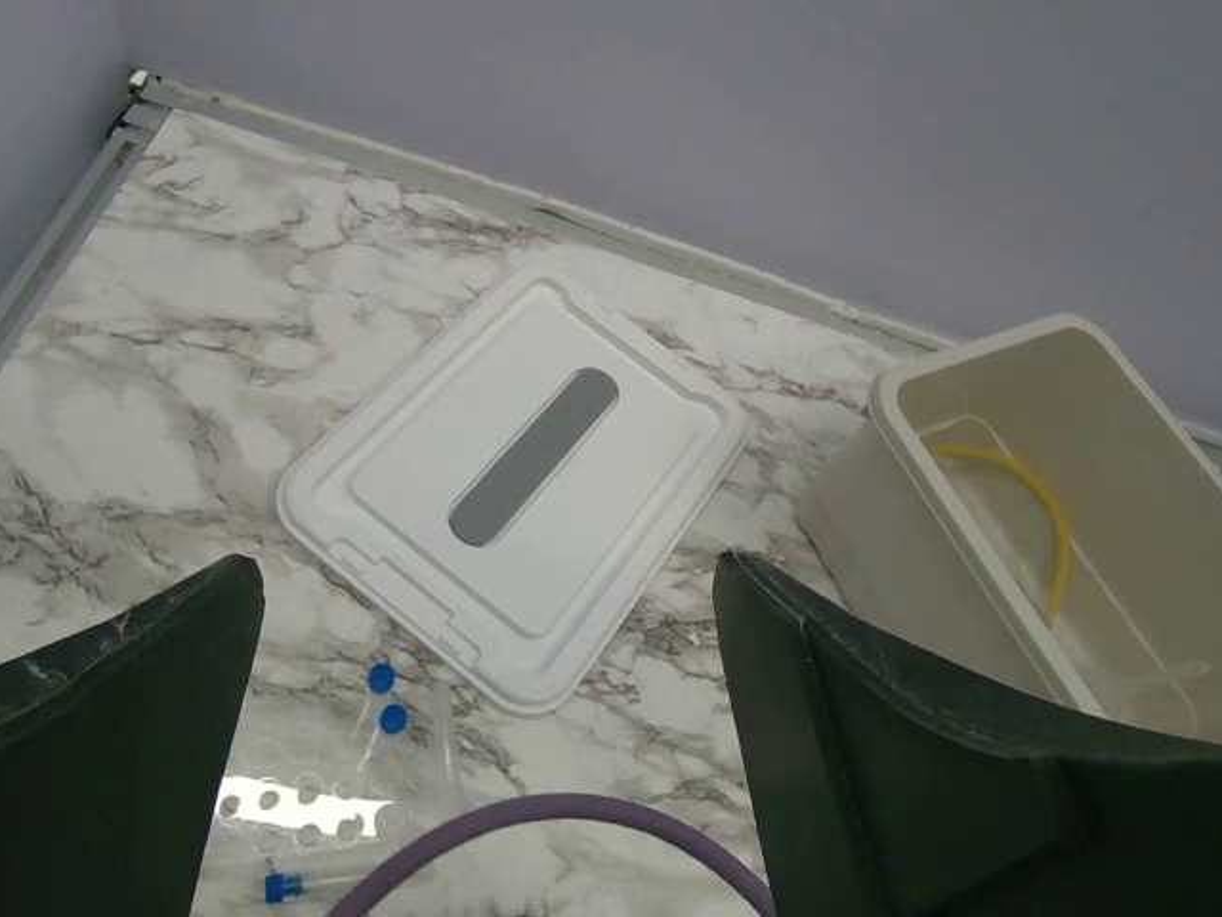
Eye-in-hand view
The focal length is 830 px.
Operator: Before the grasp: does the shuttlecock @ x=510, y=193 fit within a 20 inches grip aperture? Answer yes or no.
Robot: No shuttlecock visible
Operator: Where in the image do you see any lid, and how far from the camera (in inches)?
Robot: x=518, y=478, 21.1 inches
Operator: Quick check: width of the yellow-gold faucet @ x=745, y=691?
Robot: No yellow-gold faucet visible
